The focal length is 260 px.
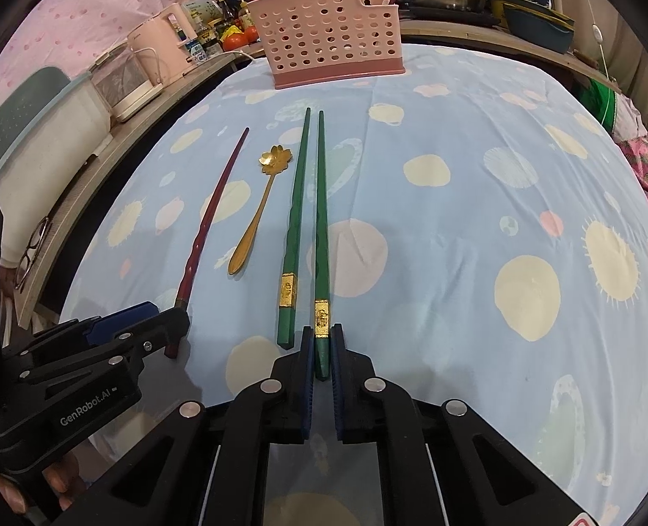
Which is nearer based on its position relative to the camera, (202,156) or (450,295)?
(450,295)

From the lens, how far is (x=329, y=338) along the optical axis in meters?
0.120

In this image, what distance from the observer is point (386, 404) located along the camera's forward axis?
0.221 feet

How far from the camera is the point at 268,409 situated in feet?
0.225

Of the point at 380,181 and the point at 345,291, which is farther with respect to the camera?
the point at 380,181

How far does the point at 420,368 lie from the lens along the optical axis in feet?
0.347

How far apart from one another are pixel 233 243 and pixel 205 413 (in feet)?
0.412

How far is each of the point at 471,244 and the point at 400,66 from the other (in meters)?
0.294

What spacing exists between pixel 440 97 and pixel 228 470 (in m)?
0.315

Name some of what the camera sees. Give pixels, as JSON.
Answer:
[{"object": "pink kettle", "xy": [161, 41]}]

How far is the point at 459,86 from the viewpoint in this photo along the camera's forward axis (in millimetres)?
227

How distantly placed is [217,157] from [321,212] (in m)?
0.153

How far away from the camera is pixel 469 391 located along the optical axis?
3.71 inches

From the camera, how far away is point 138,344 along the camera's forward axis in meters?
0.096

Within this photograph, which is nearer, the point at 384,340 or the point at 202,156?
the point at 384,340

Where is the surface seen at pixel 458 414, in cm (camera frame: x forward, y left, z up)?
(6.0, -4.0, -4.4)

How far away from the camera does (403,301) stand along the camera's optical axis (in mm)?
125

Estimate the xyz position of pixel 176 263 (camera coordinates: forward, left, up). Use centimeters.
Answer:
(17.5, 11.0, 0.0)
